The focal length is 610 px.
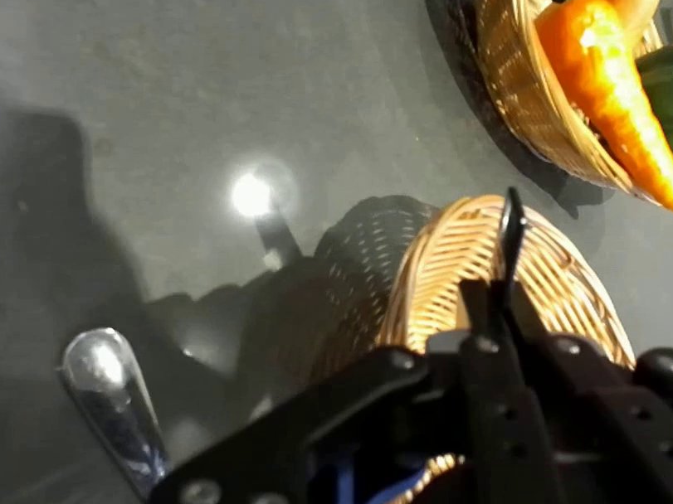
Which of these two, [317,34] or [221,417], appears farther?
[317,34]

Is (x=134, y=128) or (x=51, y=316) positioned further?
(x=134, y=128)

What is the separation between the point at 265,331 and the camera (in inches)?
9.02

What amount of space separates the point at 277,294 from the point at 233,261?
0.022 meters

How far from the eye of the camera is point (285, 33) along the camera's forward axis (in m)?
0.271

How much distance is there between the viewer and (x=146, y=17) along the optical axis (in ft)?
0.751

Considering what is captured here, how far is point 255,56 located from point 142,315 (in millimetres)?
119

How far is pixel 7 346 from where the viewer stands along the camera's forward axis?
17.7 centimetres

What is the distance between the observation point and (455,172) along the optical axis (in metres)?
0.326

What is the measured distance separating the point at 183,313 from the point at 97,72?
8.6 cm

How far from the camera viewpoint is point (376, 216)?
0.919 ft

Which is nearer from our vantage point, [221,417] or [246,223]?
[221,417]

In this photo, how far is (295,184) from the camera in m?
0.254

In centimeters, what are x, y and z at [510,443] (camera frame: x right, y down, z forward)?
(2.6, 2.8, 8.8)

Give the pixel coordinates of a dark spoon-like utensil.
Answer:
(512, 239)

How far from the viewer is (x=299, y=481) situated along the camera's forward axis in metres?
0.090

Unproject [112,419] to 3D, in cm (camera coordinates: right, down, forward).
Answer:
(-6.7, 5.0, 18.8)

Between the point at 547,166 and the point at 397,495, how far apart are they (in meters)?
0.318
